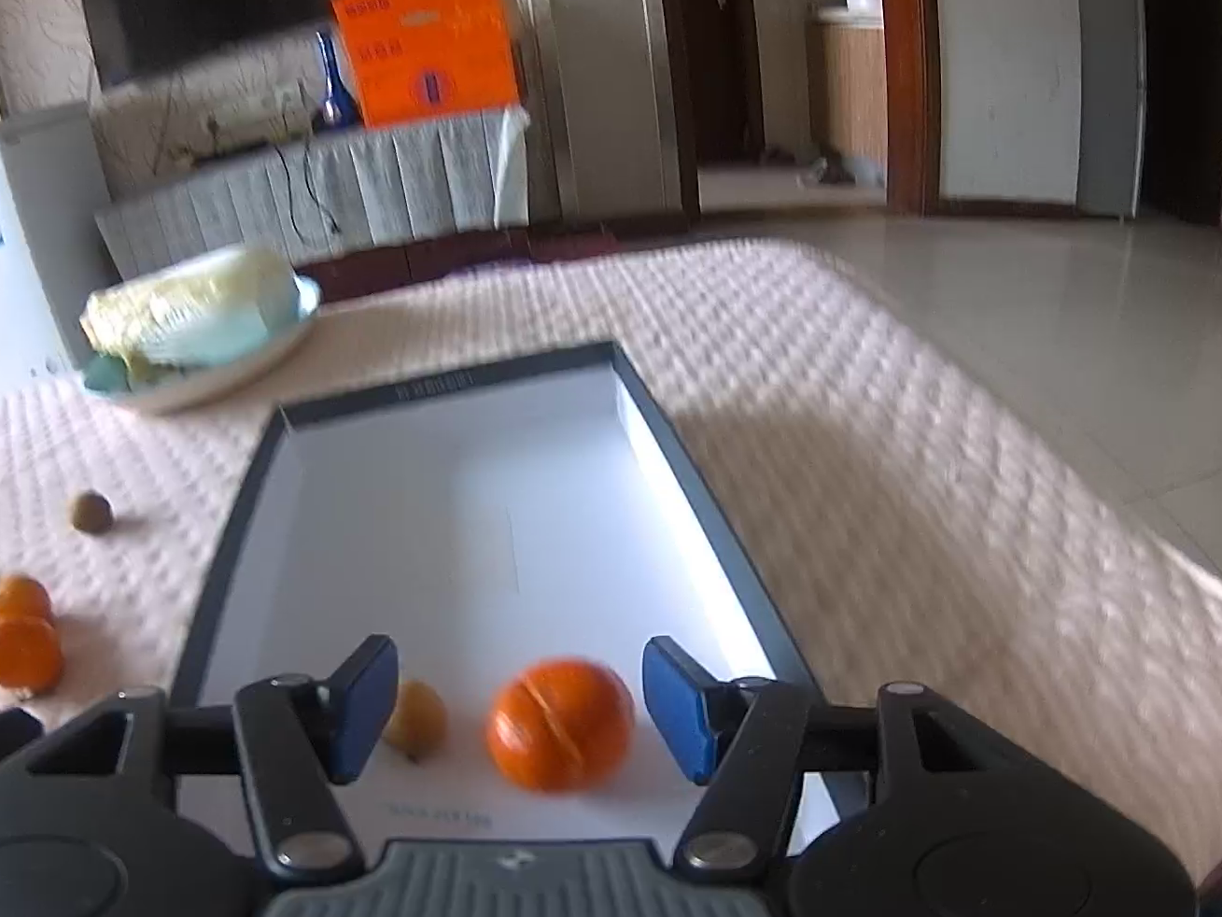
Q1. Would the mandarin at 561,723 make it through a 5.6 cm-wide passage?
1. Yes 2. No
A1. 1.

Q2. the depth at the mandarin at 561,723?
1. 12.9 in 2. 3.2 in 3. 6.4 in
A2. 3.

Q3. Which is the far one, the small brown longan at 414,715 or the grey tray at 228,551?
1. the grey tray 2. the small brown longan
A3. 1.

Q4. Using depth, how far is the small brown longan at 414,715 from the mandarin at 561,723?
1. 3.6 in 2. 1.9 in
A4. 2.

